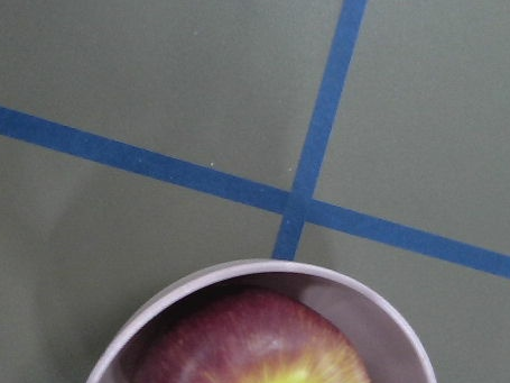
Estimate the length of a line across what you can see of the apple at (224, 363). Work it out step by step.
Physical size ≈ 7.7 cm
Edge pixels: (139, 363), (362, 363)
Size in the image = 362 - 139 = 223 px
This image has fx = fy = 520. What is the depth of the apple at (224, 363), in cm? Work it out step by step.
Distance from the camera = focal length · physical size / size in the image = 520 · 7.7 / 223 = 18.0 cm
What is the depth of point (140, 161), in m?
0.20
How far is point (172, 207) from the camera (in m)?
0.21
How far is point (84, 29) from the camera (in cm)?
19.6
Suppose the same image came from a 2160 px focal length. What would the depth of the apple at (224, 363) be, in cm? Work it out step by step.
Distance from the camera = focal length · physical size / size in the image = 2160 · 7.7 / 223 = 74.6 cm
